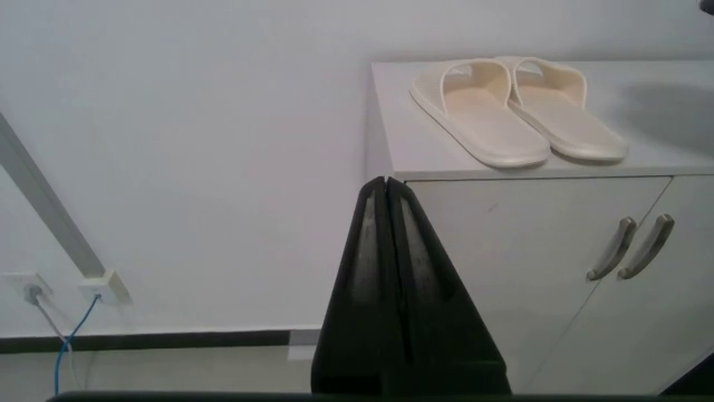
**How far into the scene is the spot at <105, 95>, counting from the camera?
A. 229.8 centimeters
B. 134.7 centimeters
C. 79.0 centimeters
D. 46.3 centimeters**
D. 46.3 centimeters

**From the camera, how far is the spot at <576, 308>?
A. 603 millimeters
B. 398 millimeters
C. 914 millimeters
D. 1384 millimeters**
B. 398 millimeters

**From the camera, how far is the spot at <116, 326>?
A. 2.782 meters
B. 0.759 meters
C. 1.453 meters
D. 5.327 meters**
B. 0.759 meters

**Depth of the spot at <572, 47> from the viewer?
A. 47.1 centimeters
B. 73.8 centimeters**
A. 47.1 centimeters

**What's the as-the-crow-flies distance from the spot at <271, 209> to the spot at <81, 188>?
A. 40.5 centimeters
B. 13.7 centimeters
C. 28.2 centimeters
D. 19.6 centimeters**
C. 28.2 centimeters

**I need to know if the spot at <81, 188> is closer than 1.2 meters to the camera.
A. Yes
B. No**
A. Yes

